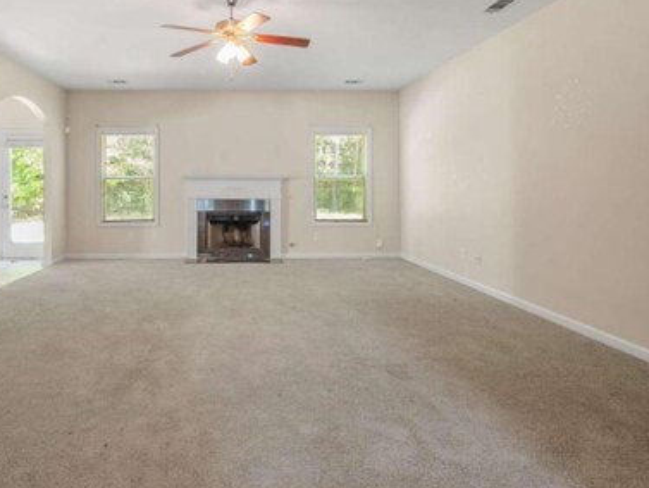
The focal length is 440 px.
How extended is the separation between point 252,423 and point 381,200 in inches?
210

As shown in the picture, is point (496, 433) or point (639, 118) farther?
point (639, 118)

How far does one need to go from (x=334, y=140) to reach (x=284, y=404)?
5207mm

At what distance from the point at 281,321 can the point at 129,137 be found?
426cm

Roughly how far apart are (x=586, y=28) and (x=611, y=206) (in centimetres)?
132

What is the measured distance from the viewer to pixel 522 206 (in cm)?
441

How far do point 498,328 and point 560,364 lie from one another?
2.29ft

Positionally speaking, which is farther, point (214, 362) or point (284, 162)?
point (284, 162)

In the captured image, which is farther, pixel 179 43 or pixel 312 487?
pixel 179 43

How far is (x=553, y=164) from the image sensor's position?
3.99 meters

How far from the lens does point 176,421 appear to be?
205 cm

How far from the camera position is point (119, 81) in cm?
545

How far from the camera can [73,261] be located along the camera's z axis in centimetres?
590

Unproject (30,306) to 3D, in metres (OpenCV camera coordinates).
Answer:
(-2.73, 0.58, 3.65)

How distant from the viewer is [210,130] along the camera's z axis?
638cm

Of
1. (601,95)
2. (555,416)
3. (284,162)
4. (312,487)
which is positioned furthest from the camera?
(284,162)

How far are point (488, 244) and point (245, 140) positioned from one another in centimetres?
362

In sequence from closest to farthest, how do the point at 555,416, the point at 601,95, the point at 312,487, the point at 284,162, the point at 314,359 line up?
the point at 312,487 < the point at 555,416 < the point at 314,359 < the point at 601,95 < the point at 284,162

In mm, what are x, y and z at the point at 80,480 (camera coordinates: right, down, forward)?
(-922, 878, 1580)

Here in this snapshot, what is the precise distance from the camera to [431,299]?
4.70 meters

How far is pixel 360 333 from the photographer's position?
11.5ft

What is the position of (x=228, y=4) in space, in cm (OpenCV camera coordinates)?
(-77, -192, 321)

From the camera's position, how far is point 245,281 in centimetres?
508
